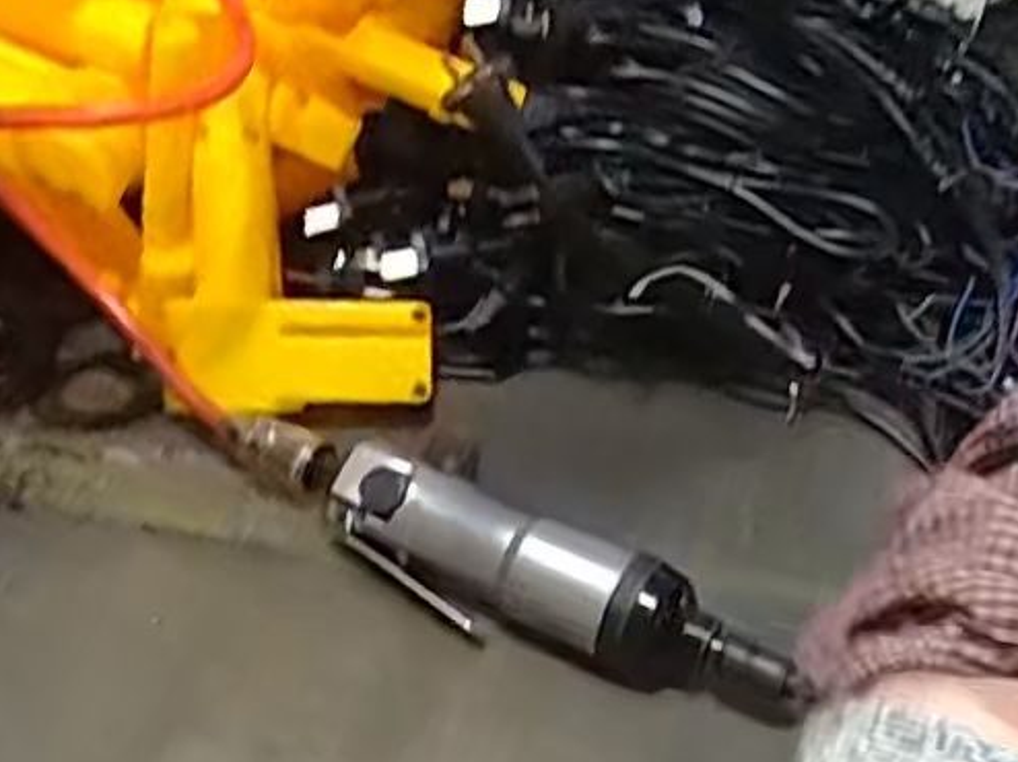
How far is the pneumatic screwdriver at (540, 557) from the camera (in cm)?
44.7
